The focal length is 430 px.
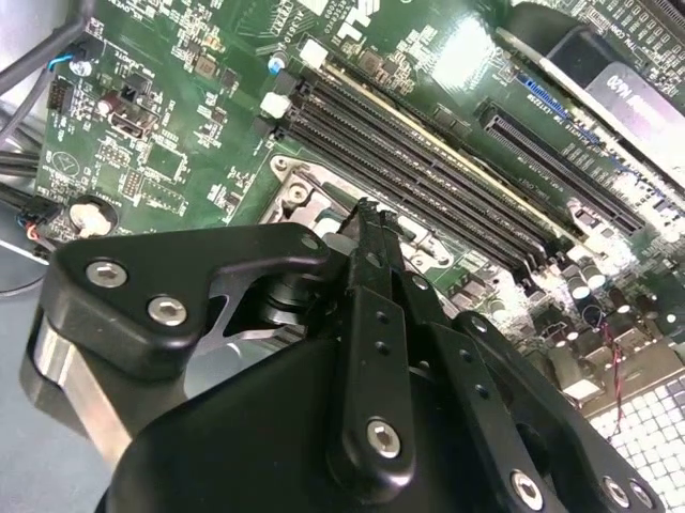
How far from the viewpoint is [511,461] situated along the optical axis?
0.223ft

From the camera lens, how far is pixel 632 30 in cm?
14.7

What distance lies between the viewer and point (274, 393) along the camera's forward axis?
70 millimetres

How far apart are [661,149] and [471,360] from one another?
0.232 ft

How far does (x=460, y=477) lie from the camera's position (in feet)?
0.229

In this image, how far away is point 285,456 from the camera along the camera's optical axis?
0.061 metres

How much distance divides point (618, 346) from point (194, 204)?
0.759 ft

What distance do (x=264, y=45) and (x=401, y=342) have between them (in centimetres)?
12.8

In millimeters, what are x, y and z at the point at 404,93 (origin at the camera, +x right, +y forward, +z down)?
(25, 166, -63)

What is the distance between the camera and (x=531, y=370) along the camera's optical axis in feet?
0.349

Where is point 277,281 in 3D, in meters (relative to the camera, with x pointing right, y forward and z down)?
(-0.015, 0.105, 0.007)

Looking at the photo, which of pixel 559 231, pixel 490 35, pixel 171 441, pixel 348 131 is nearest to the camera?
pixel 171 441

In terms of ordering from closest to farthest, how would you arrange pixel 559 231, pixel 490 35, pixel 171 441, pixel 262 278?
pixel 171 441, pixel 262 278, pixel 490 35, pixel 559 231

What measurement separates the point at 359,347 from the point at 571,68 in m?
0.078

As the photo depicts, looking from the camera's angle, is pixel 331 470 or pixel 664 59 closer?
pixel 331 470

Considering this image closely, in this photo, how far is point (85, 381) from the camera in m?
0.067

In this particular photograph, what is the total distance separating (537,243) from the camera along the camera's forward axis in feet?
0.654

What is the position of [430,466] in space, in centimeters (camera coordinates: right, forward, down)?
(1.5, 7.0, 3.5)

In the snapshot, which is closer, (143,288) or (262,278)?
(143,288)

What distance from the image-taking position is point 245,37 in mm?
158

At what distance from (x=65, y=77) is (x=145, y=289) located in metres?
0.150

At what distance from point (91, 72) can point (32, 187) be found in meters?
0.093

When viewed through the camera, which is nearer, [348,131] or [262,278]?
[262,278]
